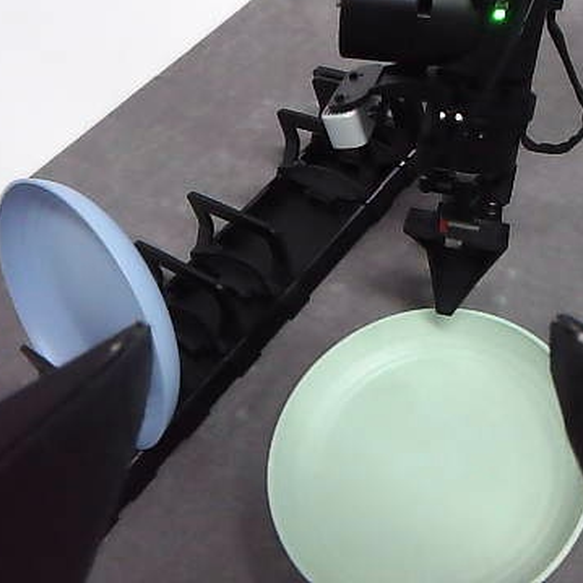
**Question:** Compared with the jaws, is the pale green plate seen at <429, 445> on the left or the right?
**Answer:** right

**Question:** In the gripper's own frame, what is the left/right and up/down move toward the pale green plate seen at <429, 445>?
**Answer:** Right 49 millimetres / down 242 millimetres

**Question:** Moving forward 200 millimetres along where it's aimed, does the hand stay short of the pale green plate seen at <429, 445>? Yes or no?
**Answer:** Yes

